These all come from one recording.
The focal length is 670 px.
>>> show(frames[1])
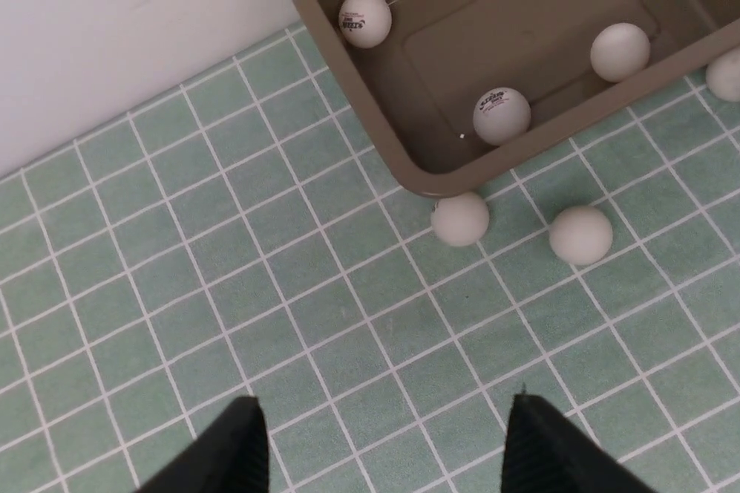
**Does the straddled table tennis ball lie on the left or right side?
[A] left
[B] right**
B

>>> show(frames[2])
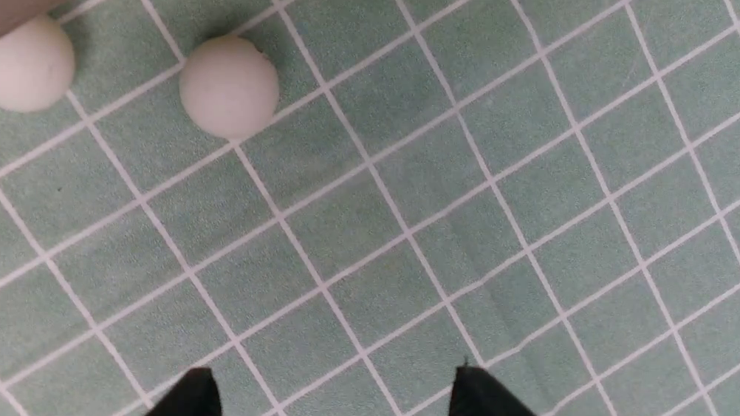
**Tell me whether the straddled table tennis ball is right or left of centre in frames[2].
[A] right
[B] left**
B

